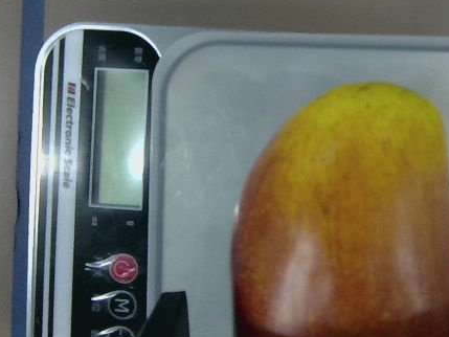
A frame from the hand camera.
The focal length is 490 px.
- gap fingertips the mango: 5.1 centimeters
